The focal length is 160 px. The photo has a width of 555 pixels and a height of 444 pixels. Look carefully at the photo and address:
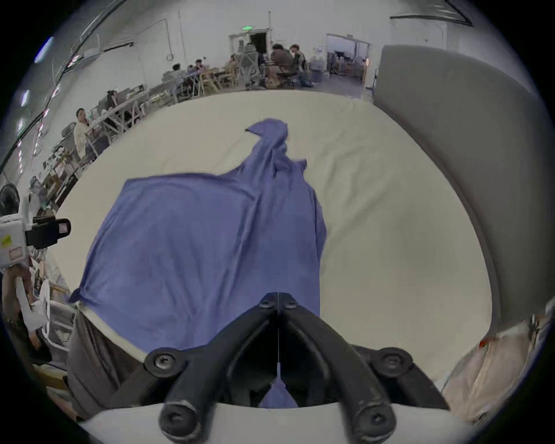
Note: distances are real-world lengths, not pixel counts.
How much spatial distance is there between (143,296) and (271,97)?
110.1 centimetres

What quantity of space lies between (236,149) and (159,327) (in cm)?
44.5

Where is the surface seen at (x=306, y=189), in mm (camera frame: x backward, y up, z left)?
(-307, 63, -56)

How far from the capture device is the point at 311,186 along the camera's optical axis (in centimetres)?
32.8

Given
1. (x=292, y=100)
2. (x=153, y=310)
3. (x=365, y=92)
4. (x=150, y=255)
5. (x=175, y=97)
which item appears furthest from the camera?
(x=365, y=92)

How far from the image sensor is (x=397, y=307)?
0.598 feet

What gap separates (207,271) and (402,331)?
1.013 ft

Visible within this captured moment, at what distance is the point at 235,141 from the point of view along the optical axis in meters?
0.46

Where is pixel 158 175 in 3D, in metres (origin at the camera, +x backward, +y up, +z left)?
(-0.382, 0.137, 0.345)

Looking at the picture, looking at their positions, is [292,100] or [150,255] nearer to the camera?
[150,255]

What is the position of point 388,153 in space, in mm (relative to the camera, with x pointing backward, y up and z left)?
(-429, 226, -367)

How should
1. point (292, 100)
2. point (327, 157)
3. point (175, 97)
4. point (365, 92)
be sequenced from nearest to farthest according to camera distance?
point (327, 157), point (292, 100), point (175, 97), point (365, 92)

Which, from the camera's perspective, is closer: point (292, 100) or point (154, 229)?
point (154, 229)

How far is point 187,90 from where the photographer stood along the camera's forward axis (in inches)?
131.28

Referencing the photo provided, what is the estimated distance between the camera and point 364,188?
32.7cm

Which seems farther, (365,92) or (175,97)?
(365,92)

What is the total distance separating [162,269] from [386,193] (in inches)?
18.59

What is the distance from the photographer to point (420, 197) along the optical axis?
31.3 centimetres

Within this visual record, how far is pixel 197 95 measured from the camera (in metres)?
3.50

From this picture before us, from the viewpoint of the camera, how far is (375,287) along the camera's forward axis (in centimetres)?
20.5

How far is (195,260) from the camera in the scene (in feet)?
0.77

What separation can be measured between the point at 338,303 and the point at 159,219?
1.187 ft

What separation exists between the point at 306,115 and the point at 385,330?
29.18 inches
